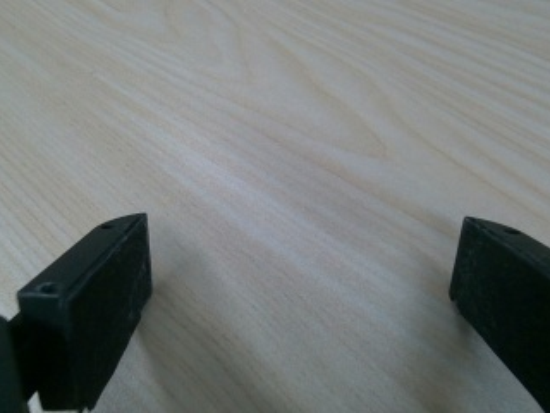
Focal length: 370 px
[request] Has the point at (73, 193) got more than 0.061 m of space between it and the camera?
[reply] Yes.
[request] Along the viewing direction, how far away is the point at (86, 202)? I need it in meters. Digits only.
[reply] 0.114
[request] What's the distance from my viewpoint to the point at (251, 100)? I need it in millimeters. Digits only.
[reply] 136
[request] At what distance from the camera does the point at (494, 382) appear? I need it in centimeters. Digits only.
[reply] 9.3
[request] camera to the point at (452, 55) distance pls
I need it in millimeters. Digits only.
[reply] 150
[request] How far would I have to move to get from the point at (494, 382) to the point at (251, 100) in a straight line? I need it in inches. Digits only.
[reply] 4.4
